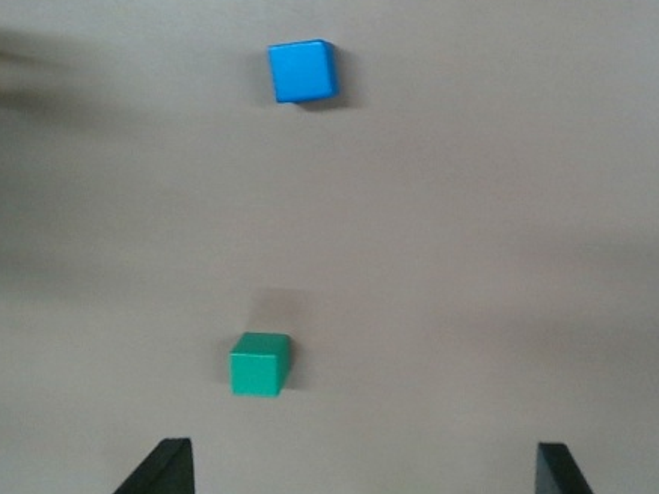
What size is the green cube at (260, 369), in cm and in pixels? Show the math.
Actual size ≈ 6.5 cm
Edge pixels: (260, 333), (260, 395)
Apparent size = 395 − 333 = 62 px
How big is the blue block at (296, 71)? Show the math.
Actual size ≈ 5.5 cm
Edge pixels: (272, 75), (335, 67)
Apparent size = √((335 − 272)² + (75 − 67)²) = 64 px
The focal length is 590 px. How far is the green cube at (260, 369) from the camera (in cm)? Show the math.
Distance = focal length × actual size / apparent size = 590 × 6.5 / 62 = 61.9 cm
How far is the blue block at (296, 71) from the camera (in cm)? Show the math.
Distance = focal length × actual size / apparent size = 590 × 5.5 / 64 = 50.7 cm
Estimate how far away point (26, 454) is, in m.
0.689
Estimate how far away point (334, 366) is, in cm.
64.4
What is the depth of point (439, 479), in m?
0.684
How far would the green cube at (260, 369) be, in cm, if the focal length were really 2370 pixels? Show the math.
Distance = focal length × actual size / apparent size = 2370 × 6.5 / 62 = 248.5 cm
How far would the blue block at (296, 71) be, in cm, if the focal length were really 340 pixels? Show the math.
Distance = focal length × actual size / apparent size = 340 × 5.5 / 64 = 29.2 cm
